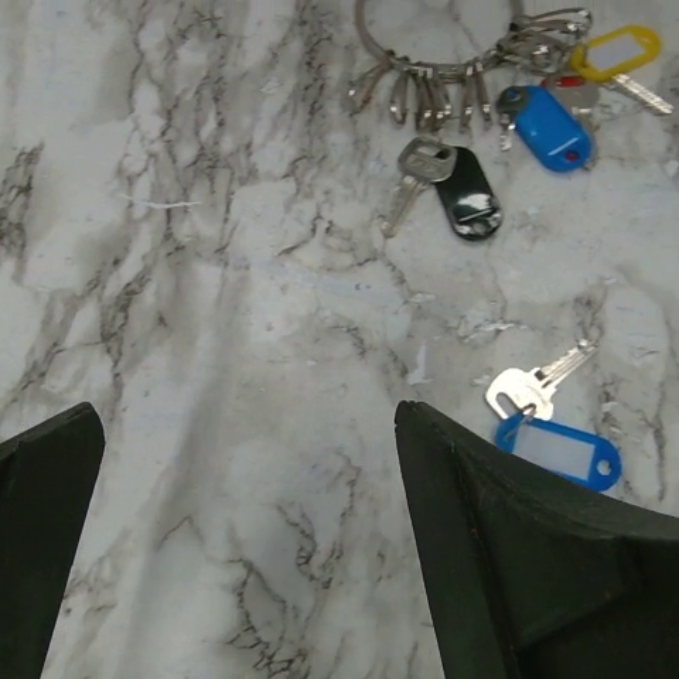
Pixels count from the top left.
### To bring the blue tag seen at <579, 456> and the gripper together by moving only the gripper, which way should it go in the camera view: left or right?
right

### If the bare silver key seen at <426, 161> were slid straight toward the blue tag seen at <579, 456>, would it move right or left across the image?
right

### If a crop box centered on the yellow tag seen at <627, 48> were slid until it was centered on the bare silver key seen at <426, 161>, would it slide right or left?
left

### If horizontal pixel positions are counted from the image's right edge, is the yellow tag seen at <627, 48>'s value larger or smaller than the gripper's?
smaller

